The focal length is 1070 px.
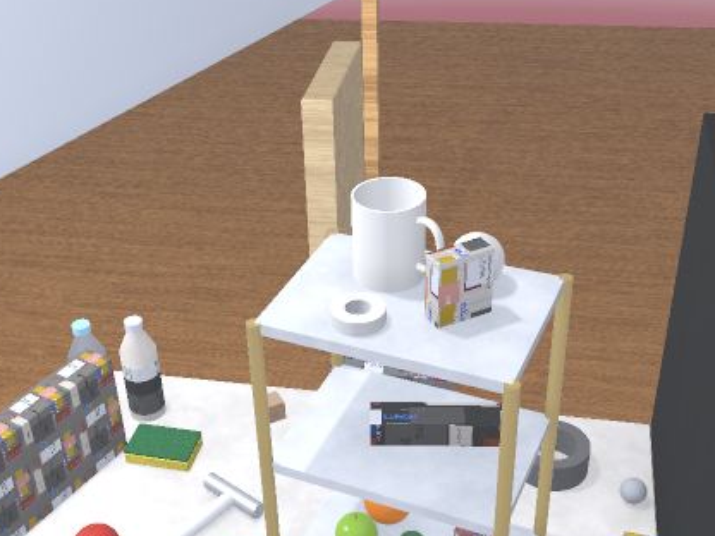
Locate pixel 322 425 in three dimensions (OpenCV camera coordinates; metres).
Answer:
(-0.048, 0.214, 1.451)

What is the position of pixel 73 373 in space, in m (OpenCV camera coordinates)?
(-0.443, 0.165, 1.641)

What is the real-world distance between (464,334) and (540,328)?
0.088 metres

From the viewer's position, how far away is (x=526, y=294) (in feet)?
4.301

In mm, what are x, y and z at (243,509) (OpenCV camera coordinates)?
(-175, 371, 1627)

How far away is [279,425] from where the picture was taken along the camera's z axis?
1816mm

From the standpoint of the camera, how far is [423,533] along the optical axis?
1.578m

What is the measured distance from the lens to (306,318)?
4.193ft

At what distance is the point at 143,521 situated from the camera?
1.628m

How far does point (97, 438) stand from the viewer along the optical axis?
1696 mm

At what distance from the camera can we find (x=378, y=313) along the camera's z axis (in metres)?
1.250

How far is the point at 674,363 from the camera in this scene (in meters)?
1.590

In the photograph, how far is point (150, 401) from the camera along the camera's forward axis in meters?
1.808
